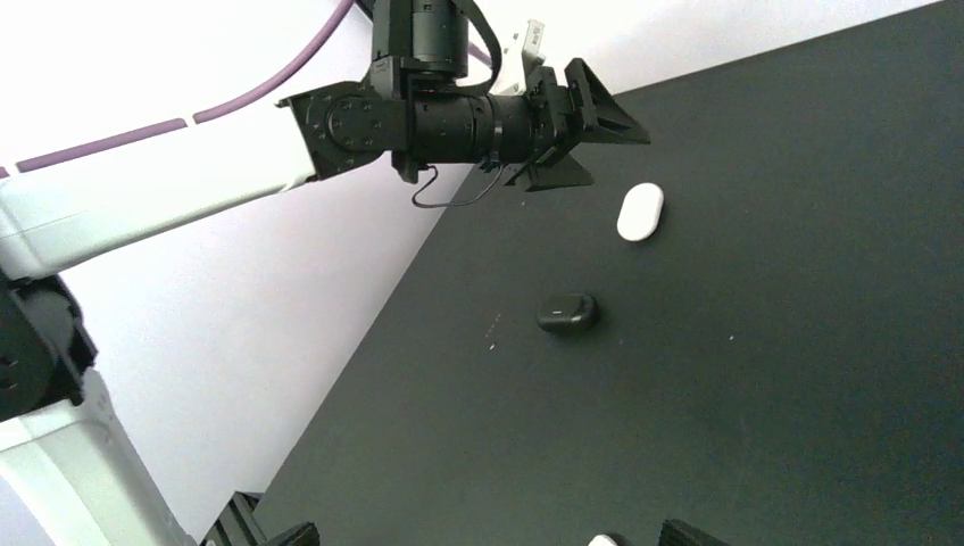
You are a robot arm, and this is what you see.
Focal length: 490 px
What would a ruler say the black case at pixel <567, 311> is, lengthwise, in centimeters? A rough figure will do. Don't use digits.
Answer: Six centimetres
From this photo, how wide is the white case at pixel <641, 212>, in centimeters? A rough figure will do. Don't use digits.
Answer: Four centimetres
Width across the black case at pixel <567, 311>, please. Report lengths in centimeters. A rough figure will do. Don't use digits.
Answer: Four centimetres
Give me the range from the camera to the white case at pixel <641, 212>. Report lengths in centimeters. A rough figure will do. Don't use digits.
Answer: Forty-eight centimetres
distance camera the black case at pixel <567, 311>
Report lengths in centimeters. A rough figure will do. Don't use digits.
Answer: Forty-six centimetres
